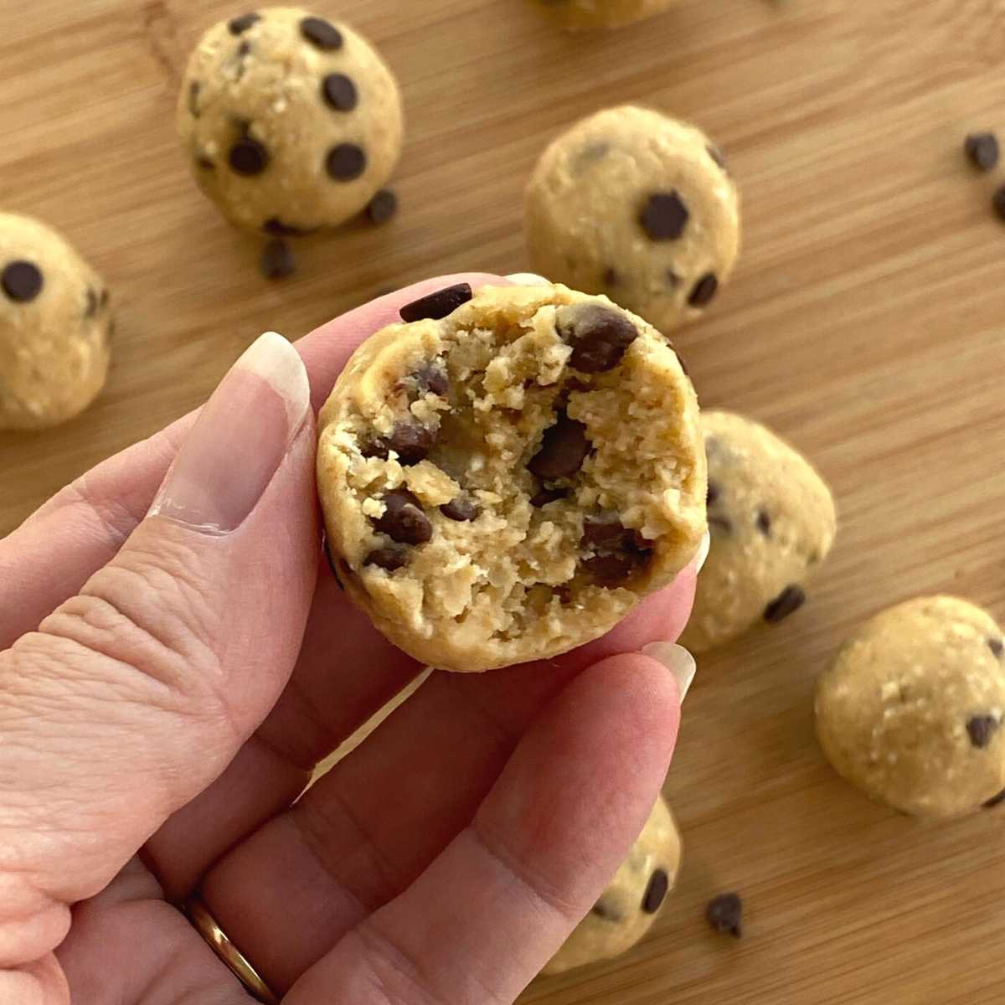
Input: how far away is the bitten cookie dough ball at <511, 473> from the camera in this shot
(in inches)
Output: approx. 6.7 in
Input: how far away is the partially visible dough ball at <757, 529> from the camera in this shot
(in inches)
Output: approx. 8.9 in
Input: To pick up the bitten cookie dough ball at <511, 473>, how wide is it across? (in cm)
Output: approx. 3.7 cm
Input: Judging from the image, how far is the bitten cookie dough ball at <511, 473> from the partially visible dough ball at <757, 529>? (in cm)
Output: approx. 6.6 cm
